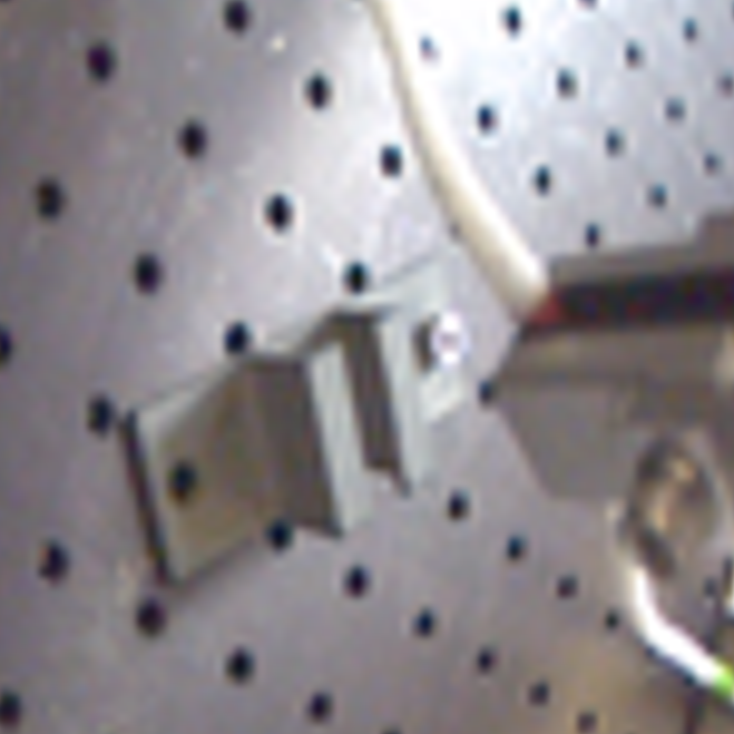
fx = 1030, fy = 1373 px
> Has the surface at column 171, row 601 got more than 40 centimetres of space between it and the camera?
no
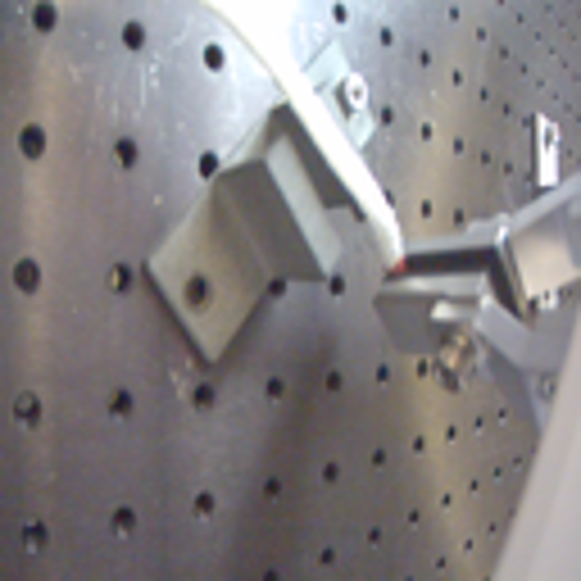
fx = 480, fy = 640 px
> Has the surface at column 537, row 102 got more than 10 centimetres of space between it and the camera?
yes
